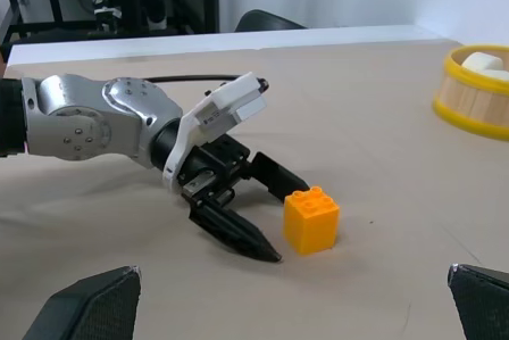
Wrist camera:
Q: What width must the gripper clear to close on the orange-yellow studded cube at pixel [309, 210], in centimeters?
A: roughly 4 cm
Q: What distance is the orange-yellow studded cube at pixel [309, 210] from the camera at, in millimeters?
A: Close to 325 mm.
